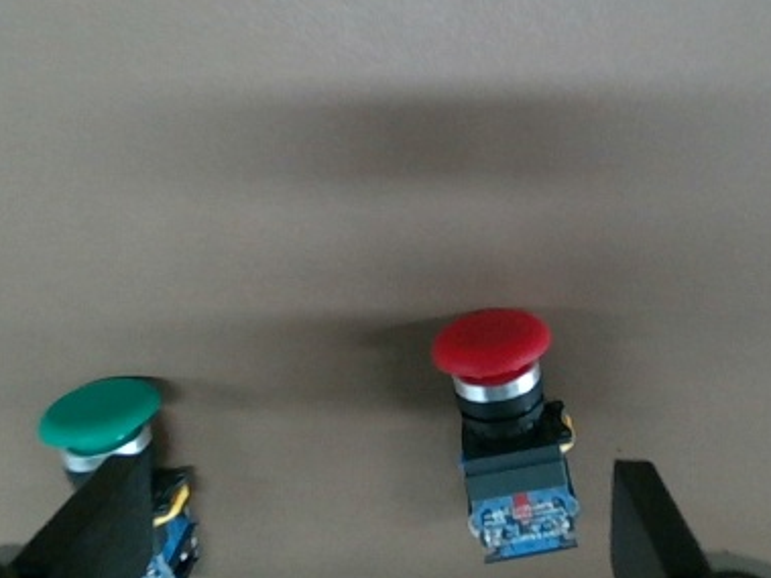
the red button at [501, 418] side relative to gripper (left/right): Right
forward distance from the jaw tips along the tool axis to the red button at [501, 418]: 3 inches
